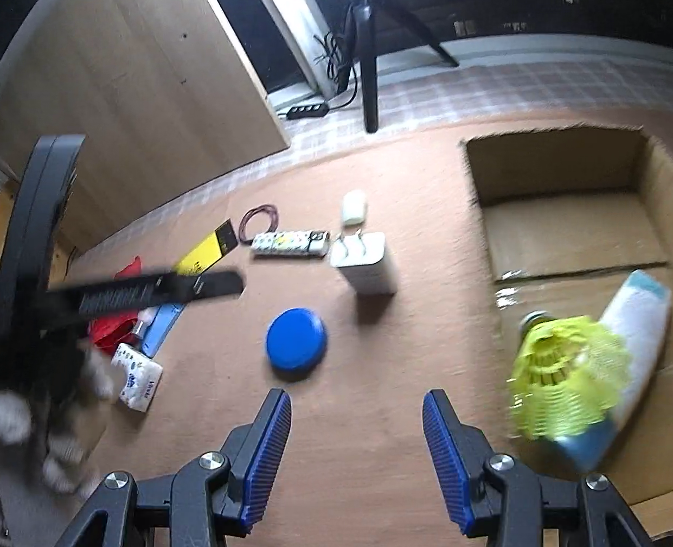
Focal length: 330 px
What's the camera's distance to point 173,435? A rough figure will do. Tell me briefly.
The depth is 11 in.

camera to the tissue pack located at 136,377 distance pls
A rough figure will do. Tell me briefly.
Around 11 in.

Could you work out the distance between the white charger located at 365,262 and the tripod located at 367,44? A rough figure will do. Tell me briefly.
Estimated: 11 in.

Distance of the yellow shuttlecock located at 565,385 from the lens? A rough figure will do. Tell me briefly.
5 in from the camera.

